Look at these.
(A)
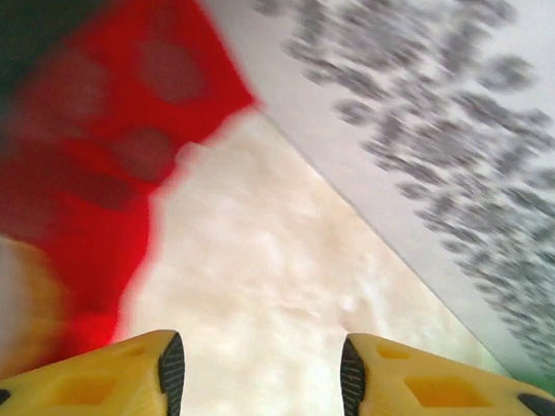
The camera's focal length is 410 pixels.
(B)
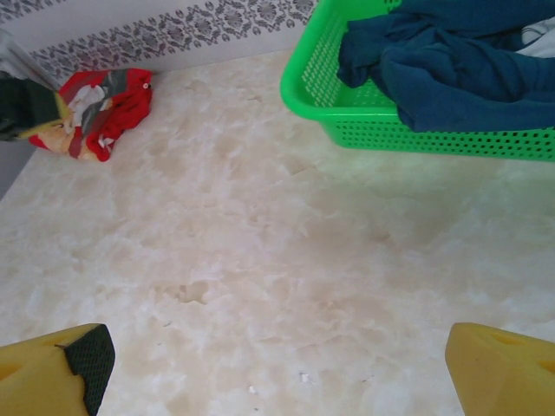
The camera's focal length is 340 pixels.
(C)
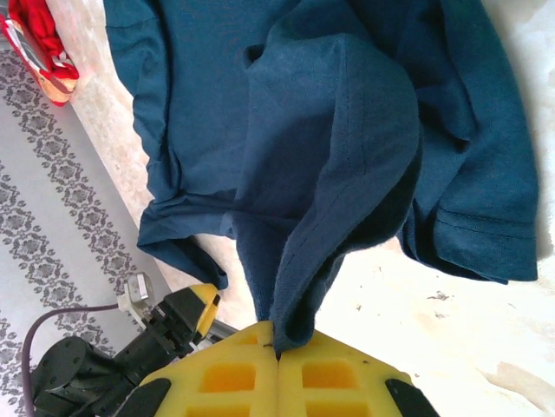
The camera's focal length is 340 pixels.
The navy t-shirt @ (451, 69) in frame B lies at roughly 0.285 m from the camera.
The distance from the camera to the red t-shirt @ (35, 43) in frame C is 0.549 m.
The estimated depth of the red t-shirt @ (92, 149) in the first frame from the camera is 0.100 m.
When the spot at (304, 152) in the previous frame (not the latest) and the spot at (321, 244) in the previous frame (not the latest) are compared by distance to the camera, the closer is the spot at (321, 244) in the previous frame (not the latest).
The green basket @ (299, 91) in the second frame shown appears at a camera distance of 0.375 m.
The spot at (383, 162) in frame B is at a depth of 0.390 m.
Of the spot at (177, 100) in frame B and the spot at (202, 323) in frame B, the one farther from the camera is the spot at (177, 100) in frame B.
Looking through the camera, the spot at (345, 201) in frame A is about 0.234 m away.
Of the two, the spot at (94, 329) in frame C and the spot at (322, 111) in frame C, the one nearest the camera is the spot at (322, 111) in frame C.
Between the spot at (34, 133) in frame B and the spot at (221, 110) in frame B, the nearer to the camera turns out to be the spot at (34, 133) in frame B.
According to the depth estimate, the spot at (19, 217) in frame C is 0.720 m from the camera.
